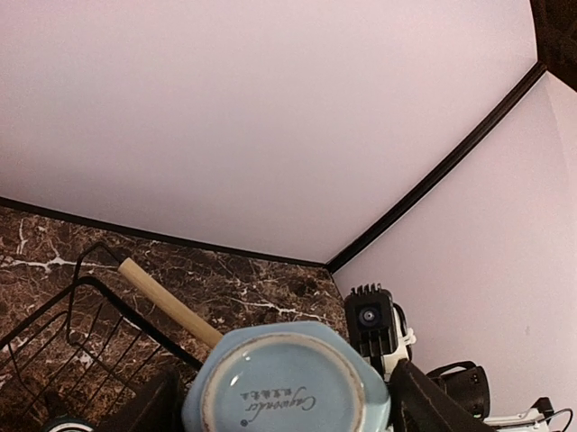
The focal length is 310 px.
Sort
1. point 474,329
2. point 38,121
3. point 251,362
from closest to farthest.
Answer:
point 251,362 → point 38,121 → point 474,329

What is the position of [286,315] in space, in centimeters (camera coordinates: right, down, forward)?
(1.2, 22.4, 68.1)

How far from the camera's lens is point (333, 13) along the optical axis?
0.393 metres

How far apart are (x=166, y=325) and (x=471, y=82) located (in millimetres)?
829

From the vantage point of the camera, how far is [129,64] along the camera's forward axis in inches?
13.69

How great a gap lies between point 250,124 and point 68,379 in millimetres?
476

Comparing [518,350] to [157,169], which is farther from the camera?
[518,350]

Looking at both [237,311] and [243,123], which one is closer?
[243,123]

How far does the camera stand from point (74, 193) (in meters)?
0.458

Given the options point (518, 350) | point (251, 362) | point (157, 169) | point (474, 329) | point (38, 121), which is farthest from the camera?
point (474, 329)

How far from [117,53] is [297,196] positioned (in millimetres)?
475

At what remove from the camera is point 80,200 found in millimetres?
475

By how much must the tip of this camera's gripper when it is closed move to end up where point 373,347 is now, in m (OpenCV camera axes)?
(0.067, 0.044, 0.118)

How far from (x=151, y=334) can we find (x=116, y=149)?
0.301 m

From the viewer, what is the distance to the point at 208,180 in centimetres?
56.2

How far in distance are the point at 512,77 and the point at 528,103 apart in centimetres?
8.9

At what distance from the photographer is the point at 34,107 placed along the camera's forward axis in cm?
32.3

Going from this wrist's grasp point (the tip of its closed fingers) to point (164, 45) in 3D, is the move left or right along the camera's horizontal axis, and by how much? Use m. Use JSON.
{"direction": "left", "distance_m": 0.158}

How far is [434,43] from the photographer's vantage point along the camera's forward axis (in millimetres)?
485

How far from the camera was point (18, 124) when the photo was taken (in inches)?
12.82

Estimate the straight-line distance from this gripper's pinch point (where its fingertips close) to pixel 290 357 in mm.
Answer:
18

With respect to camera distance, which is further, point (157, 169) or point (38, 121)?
point (157, 169)

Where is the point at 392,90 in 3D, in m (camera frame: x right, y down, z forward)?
(0.221, -0.251, 0.551)

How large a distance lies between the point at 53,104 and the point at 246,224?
472 millimetres

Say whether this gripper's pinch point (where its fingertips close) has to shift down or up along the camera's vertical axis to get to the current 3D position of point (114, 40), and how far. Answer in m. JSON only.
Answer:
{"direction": "up", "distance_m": 0.283}

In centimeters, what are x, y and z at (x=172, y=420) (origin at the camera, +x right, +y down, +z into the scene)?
(-3.4, 6.4, 7.8)

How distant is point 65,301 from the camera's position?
14.35 inches
